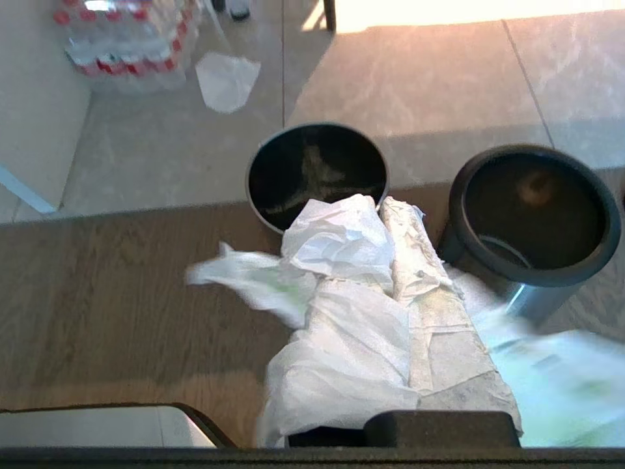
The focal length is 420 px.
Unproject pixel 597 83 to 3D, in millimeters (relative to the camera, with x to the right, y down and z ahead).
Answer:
(700, -370, 982)

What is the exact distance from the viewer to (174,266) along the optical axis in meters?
0.879

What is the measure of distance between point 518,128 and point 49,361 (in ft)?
3.572

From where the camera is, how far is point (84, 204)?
3.214 feet

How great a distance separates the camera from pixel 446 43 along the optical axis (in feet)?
3.616

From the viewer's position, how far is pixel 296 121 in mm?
1020

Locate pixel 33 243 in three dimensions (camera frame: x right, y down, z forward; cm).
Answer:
(-59.8, 2.1, 94.4)

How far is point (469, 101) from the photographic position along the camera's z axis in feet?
3.267

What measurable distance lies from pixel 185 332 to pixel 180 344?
0.075 ft

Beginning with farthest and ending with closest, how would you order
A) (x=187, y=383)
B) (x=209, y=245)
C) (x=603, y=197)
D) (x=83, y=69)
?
(x=83, y=69)
(x=209, y=245)
(x=187, y=383)
(x=603, y=197)

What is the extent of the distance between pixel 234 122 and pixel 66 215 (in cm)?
43.1

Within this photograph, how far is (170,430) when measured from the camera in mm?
491

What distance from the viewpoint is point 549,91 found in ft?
3.229

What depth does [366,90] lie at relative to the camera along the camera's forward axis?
105.1 centimetres

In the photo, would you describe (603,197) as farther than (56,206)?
No

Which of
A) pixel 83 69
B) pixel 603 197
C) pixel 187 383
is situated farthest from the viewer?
pixel 83 69

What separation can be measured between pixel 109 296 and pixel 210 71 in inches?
24.97

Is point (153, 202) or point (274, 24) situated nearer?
point (153, 202)

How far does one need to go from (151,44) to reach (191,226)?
0.451 meters

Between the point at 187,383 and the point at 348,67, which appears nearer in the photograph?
the point at 187,383

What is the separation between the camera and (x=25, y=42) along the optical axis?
3.002 feet

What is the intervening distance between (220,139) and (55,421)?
68.5cm

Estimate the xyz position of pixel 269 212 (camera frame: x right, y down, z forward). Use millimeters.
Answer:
(-65, -34, 646)
